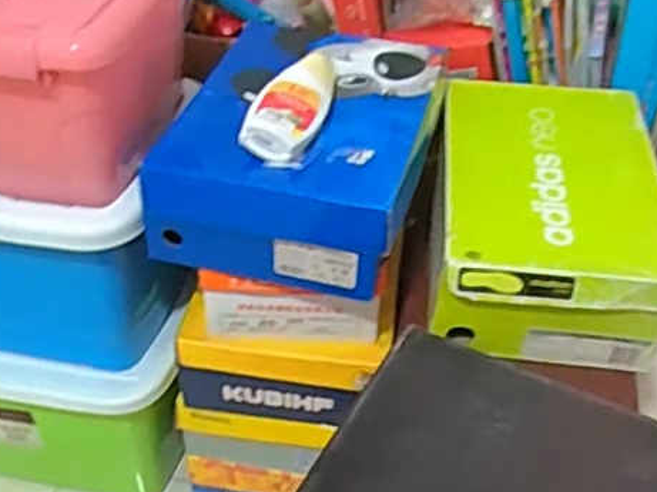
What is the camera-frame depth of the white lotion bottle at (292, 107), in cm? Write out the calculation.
Edge pixels: (324, 54), (258, 158)
True size parallel to the image plane: about 10.6 cm
Size in pixels = sqrt((324 - 258)^2 + (158 - 54)^2) = 123 px
Focal length: about 840 px
Distance from the camera = focal length * true size / size in pixels = 840 * 10.6 / 123 = 72.4 cm
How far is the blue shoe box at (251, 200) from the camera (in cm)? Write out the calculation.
Edge pixels: (148, 151), (410, 204)
True size parallel to the image plane: about 24.5 cm
Size in pixels = sqrt((410 - 148)^2 + (204 - 151)^2) = 267 px
Distance from the camera = focal length * true size / size in pixels = 840 * 24.5 / 267 = 77.1 cm
